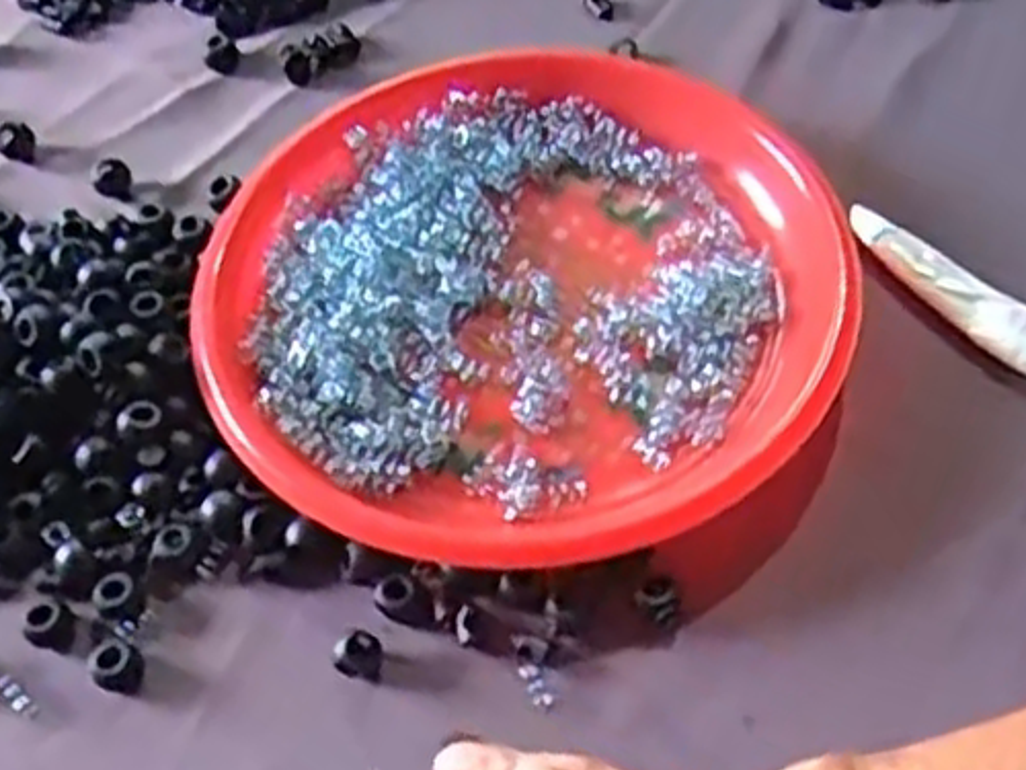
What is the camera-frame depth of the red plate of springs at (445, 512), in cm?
47.4
